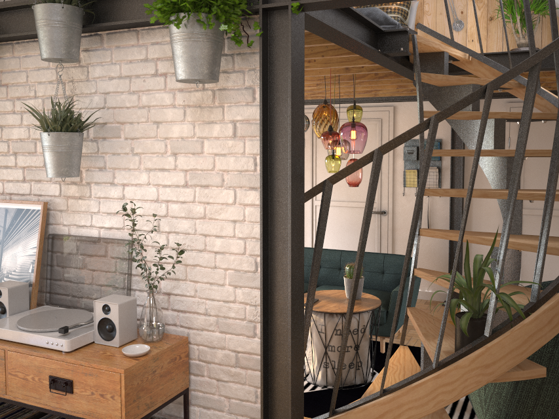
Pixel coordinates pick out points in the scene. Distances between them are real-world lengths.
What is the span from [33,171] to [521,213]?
2558mm

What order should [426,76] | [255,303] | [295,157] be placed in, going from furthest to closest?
[426,76]
[255,303]
[295,157]

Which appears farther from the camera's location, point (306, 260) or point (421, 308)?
point (421, 308)

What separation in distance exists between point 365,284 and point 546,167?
2432 millimetres

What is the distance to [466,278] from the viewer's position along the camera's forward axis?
8.39 feet

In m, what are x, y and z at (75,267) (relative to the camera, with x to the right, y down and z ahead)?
(-1.00, 0.28, 2.88)

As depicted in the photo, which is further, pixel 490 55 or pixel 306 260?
pixel 306 260

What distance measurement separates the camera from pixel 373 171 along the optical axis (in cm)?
238

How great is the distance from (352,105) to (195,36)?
258 centimetres

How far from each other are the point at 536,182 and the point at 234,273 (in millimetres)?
4848

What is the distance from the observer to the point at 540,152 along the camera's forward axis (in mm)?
3251

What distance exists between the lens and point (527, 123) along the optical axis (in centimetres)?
236

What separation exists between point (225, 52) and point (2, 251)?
5.21 ft

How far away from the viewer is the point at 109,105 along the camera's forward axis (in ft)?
8.95

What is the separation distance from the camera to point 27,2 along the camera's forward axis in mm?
2764

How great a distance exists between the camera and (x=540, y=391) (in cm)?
334

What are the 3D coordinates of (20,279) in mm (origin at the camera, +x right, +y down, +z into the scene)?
(-1295, 348, 2941)

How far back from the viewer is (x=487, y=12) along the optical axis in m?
6.29

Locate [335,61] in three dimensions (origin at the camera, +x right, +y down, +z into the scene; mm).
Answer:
(395, -1049, 4079)

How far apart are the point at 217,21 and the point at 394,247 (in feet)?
17.2

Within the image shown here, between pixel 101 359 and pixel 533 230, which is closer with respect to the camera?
pixel 101 359

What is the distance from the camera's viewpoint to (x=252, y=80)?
2.40 m

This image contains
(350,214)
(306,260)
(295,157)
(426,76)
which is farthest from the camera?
(350,214)
